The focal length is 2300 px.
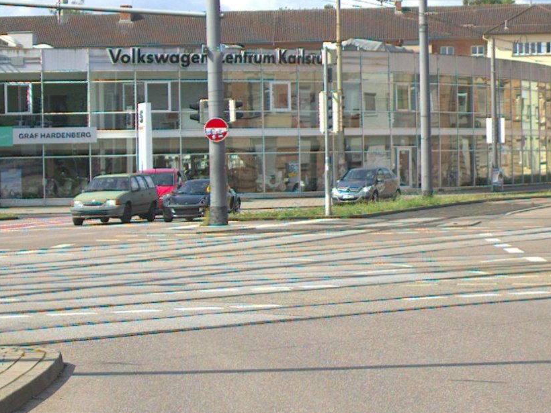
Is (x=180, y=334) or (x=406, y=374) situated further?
(x=180, y=334)

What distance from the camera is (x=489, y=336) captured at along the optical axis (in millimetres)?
20936

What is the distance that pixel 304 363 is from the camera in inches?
729

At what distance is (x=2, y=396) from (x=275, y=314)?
9.34 m

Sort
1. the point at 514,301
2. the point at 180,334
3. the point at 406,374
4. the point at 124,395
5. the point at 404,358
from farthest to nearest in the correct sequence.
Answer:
1. the point at 514,301
2. the point at 180,334
3. the point at 404,358
4. the point at 406,374
5. the point at 124,395

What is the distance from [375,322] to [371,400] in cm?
703

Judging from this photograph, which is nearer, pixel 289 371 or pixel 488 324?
pixel 289 371

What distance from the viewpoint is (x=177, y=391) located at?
643 inches

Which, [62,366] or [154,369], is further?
[154,369]

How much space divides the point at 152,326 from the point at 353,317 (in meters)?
2.26

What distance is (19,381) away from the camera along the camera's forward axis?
15544 mm

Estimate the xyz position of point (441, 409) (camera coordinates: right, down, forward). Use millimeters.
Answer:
(1108, 1341, 15326)

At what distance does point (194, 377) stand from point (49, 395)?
2347 mm

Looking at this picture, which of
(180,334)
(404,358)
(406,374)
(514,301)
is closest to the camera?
(406,374)

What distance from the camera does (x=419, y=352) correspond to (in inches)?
768

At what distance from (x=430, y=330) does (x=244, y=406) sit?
6.45 m

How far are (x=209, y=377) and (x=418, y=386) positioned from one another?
1660 millimetres

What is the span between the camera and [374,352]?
19.5 meters

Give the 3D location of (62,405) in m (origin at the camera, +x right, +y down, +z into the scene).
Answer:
(-1.41, 1.31, 15.26)

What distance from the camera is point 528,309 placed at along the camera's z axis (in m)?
24.1

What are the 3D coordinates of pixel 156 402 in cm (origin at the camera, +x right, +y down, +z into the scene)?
(-80, 130, 1538)

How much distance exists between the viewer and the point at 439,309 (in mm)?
24065

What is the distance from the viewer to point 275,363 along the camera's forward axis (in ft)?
60.6
